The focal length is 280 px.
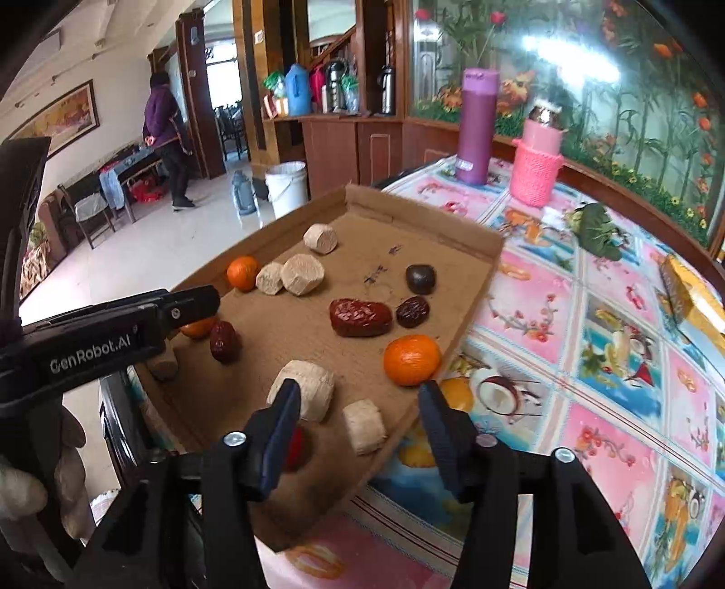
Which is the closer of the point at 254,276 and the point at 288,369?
the point at 288,369

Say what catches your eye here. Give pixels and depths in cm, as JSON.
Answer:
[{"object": "cardboard tray", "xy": [471, 272], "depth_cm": 25.5}]

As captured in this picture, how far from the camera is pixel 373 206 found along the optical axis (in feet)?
1.045

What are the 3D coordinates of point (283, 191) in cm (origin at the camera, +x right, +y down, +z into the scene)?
(-51.3, -82.8, 172.7)

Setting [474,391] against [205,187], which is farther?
[205,187]

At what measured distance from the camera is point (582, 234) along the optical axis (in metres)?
0.294

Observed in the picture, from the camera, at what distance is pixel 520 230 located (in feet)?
1.053

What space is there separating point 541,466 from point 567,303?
23.2 centimetres

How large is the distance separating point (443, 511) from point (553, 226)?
1.357 ft

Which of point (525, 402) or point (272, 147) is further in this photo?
point (272, 147)

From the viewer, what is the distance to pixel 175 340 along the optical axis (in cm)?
20.5

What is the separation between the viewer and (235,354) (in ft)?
0.643

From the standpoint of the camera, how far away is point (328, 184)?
1.596 metres

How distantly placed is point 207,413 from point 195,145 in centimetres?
387.5

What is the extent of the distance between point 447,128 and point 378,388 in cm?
137.2

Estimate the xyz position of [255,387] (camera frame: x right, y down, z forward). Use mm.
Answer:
(-71, 51, 177)

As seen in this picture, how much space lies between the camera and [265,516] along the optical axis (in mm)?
116

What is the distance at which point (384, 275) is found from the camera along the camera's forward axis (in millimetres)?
251
